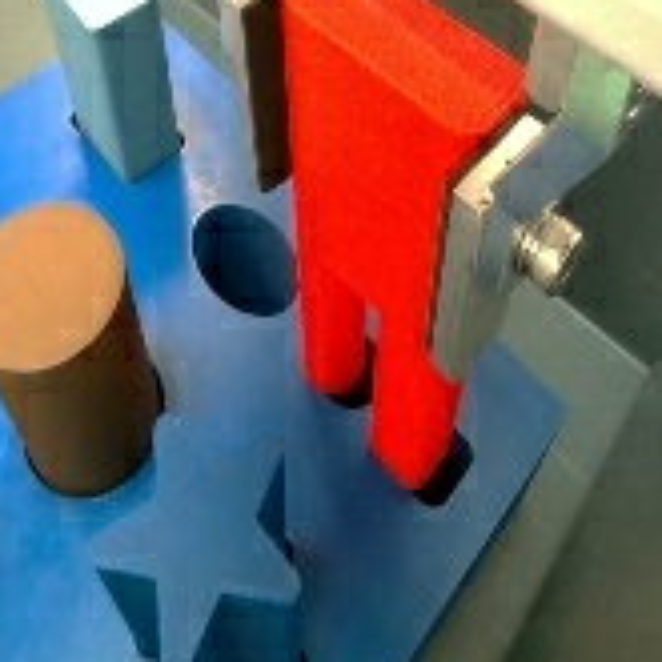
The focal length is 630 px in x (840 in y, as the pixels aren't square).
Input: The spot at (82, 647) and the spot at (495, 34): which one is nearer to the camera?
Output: spot at (82, 647)
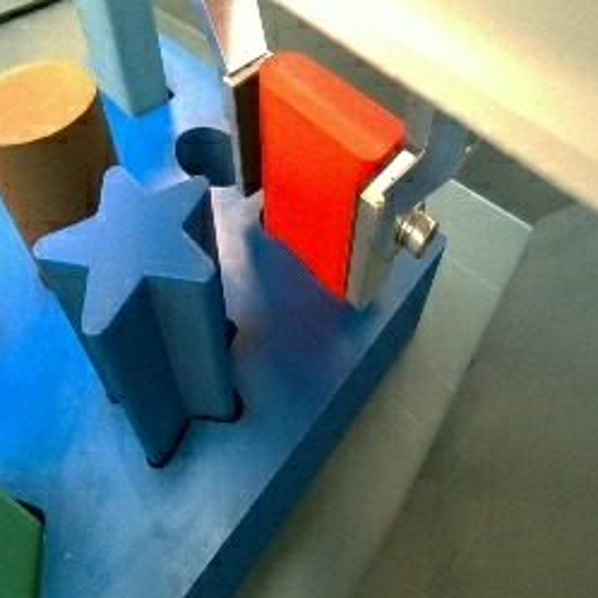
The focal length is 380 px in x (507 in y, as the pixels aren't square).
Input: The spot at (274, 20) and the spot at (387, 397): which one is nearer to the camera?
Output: spot at (387, 397)
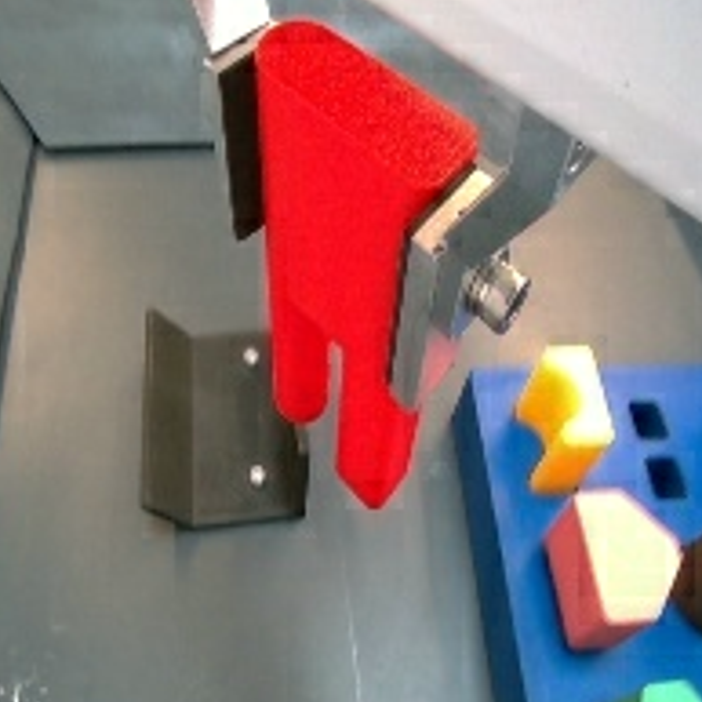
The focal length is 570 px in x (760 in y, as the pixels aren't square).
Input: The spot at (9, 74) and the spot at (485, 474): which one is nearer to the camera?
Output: spot at (485, 474)
